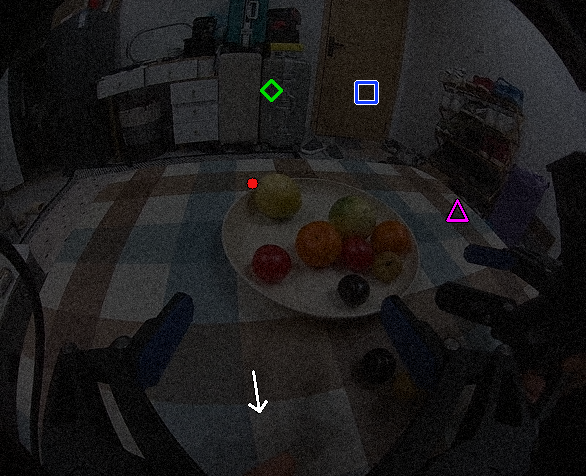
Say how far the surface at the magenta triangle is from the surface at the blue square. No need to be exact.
Around 210 cm
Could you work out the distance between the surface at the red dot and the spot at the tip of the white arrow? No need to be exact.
Around 29 cm
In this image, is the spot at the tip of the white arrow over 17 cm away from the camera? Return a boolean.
False
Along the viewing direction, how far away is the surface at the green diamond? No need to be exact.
Around 136 cm
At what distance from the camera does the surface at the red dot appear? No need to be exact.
Around 33 cm
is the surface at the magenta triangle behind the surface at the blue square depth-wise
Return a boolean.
False
